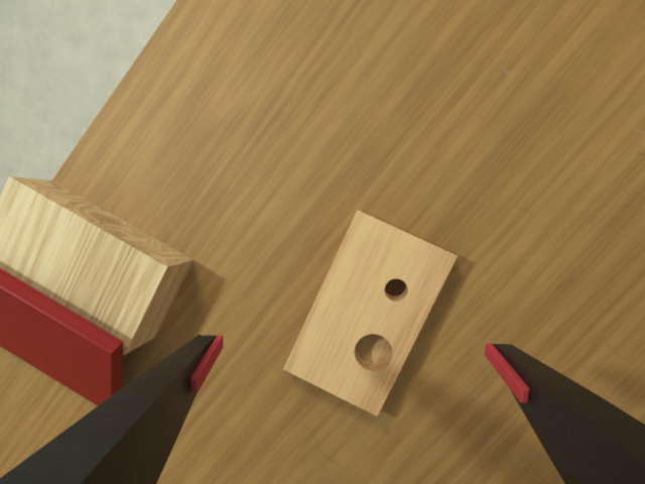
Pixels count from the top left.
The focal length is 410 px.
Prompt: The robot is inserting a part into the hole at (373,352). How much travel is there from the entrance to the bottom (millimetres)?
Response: ~12 millimeters

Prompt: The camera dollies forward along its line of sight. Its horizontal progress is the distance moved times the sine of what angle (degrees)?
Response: ~8°

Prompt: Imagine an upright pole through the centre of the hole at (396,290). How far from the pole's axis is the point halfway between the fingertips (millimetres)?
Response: ~21 millimeters

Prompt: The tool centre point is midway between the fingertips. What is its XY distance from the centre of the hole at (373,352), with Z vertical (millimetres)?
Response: ~27 millimeters

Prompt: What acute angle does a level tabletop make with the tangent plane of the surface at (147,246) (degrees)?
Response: ~90°

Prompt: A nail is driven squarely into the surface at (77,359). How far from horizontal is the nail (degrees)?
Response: ~57°

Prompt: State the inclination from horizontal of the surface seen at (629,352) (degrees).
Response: ~0°

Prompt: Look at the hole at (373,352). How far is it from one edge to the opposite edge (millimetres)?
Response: ~21 millimeters

